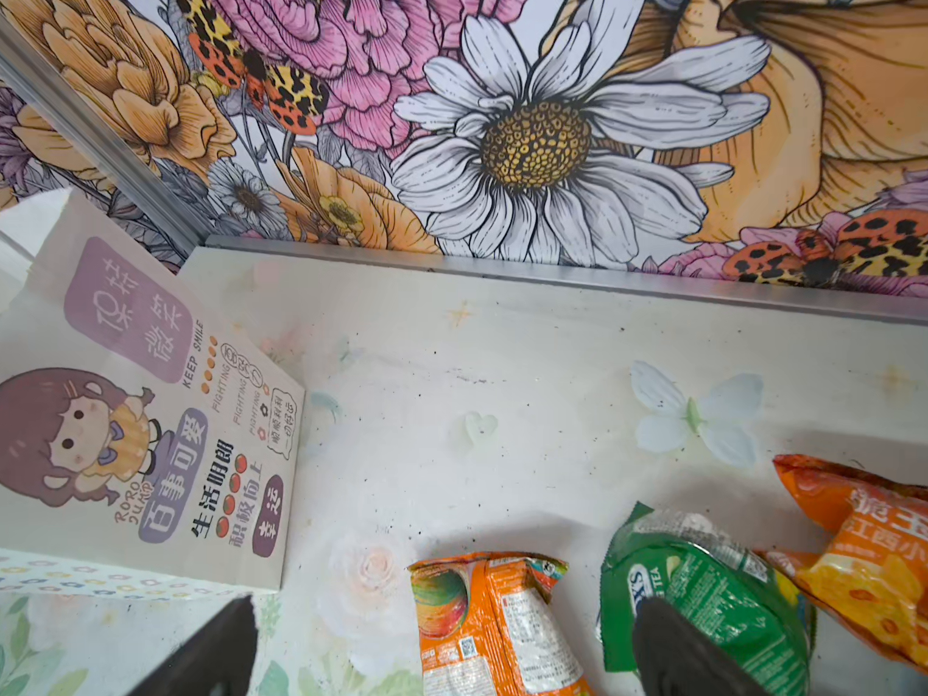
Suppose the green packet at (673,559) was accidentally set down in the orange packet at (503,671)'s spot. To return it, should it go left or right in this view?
Right
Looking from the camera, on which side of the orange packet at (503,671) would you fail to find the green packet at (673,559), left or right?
Left
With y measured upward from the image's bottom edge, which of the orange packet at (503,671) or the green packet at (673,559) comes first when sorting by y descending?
The green packet
